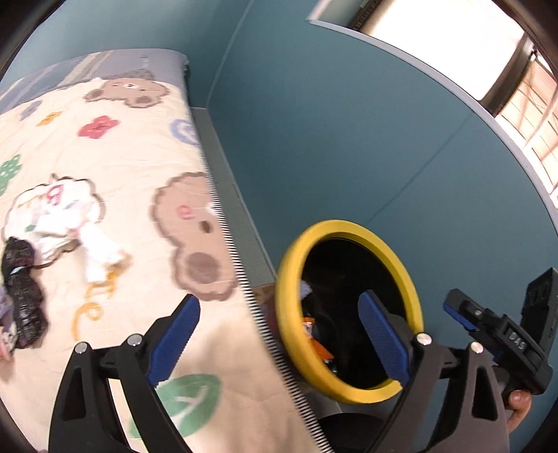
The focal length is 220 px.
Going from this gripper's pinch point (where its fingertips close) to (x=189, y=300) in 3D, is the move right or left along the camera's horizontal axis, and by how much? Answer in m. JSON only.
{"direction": "left", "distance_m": 0.046}

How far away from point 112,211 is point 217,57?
1525 mm

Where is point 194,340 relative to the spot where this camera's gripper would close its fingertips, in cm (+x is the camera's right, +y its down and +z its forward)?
(-7.9, 6.2, 4.2)

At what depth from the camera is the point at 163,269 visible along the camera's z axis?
196 millimetres

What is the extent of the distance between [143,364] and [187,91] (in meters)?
1.736

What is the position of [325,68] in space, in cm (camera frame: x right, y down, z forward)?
(14.5, -52.1, 50.2)

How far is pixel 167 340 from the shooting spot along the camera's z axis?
73mm

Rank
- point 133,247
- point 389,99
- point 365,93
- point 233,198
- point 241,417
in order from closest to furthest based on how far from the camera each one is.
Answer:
point 241,417 → point 133,247 → point 389,99 → point 365,93 → point 233,198

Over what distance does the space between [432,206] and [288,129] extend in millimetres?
543

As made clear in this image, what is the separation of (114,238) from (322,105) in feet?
2.047

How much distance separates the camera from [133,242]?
19.6cm

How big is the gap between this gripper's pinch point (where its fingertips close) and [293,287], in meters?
0.095

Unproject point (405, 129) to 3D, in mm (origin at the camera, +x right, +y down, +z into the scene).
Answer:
(281, -237, 369)

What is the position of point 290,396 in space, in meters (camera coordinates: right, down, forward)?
(0.012, 0.160, 0.172)

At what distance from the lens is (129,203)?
217mm

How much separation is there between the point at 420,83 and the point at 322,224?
41.0cm

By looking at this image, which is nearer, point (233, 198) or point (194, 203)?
point (194, 203)

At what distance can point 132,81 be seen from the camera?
349 mm

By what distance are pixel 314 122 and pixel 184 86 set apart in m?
0.523

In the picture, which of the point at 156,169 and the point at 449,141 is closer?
the point at 156,169

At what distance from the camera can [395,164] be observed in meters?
0.411

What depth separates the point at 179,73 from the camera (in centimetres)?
63.8

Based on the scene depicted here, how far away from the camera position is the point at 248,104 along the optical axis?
35.37 inches

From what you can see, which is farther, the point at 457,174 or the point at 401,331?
the point at 457,174

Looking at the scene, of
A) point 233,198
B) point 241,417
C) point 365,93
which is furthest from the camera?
point 233,198

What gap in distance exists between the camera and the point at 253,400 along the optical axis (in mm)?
156

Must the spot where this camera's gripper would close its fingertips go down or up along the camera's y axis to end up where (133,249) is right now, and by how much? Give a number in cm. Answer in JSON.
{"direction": "up", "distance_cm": 2.1}
